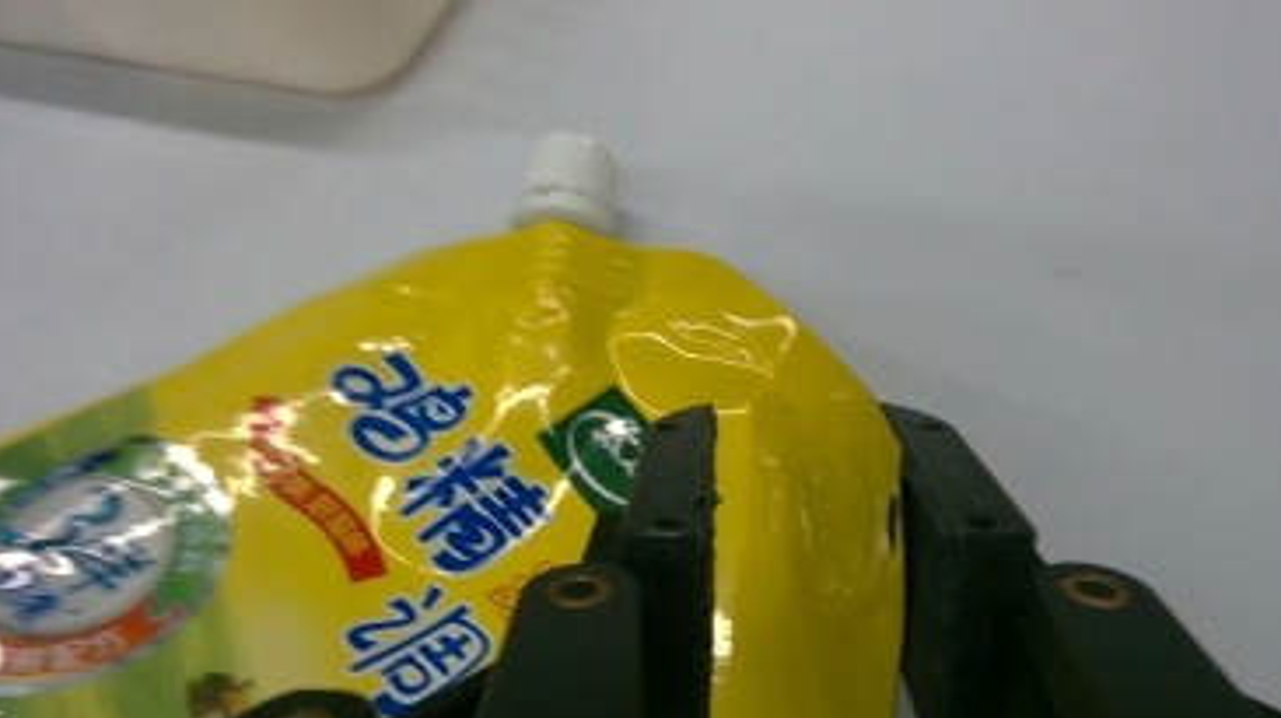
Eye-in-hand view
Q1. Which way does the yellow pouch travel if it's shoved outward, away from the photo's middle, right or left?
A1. Left.

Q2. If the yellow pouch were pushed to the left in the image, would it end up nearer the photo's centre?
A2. No.

